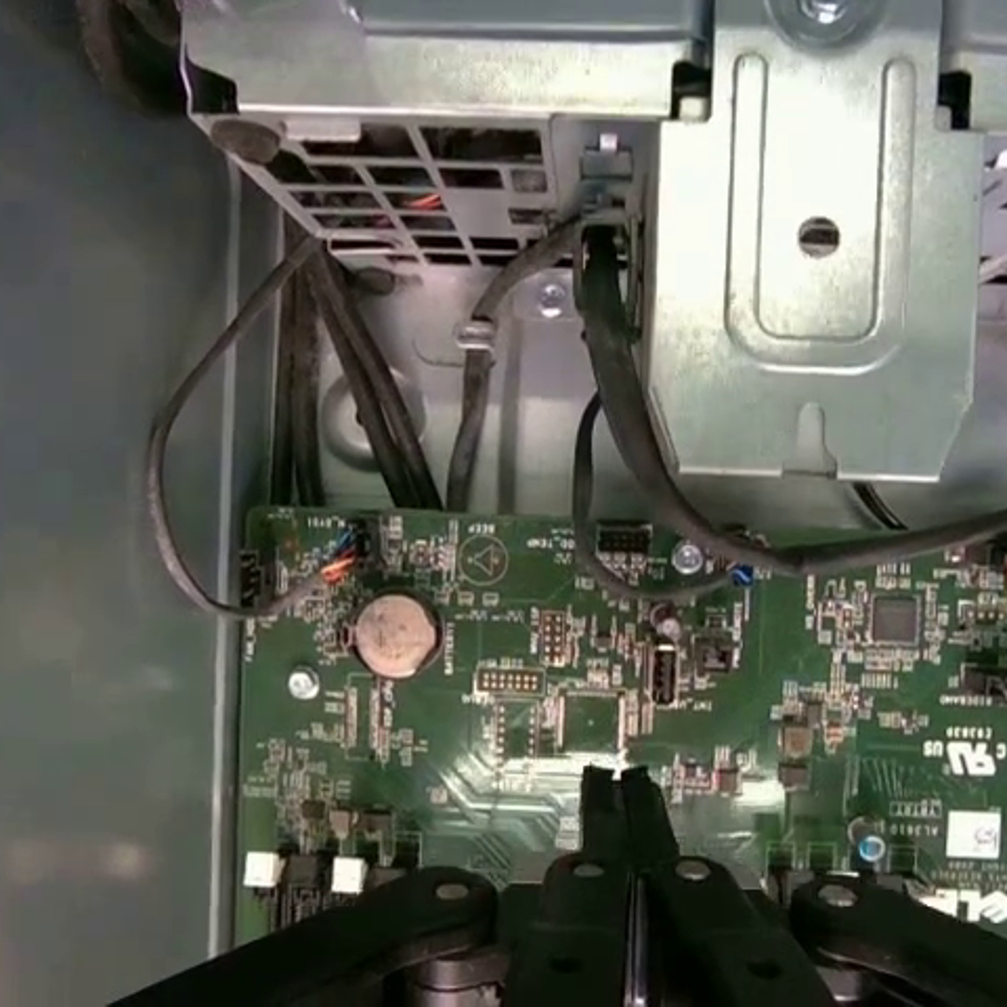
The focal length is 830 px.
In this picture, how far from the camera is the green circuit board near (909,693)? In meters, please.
about 0.208 metres

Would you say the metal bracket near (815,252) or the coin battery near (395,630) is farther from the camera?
the coin battery

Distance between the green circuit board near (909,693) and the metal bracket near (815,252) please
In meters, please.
about 0.128 metres

